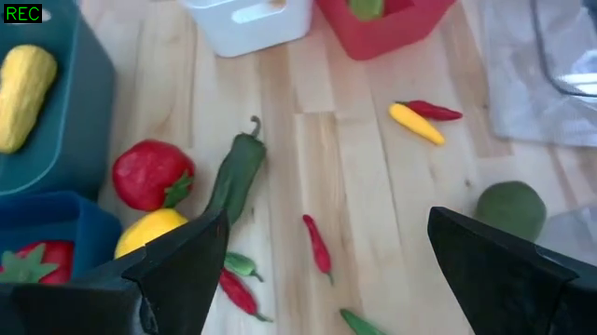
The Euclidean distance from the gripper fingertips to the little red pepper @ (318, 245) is 7 inches.
